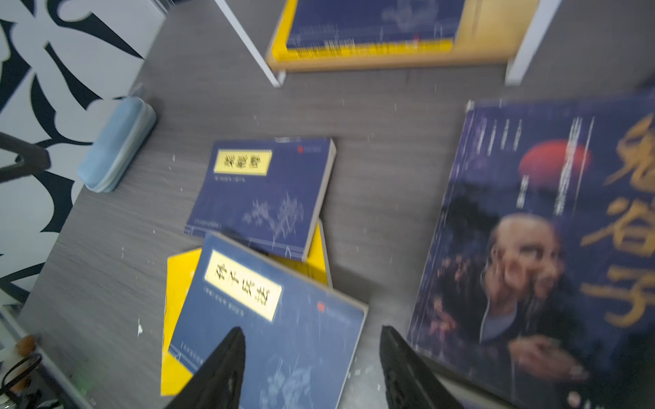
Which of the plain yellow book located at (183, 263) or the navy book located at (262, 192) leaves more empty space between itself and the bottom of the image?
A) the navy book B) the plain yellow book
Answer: A
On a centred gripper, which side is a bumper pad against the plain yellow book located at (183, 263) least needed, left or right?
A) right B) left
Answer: A
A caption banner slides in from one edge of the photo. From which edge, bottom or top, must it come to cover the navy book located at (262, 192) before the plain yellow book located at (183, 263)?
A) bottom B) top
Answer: B
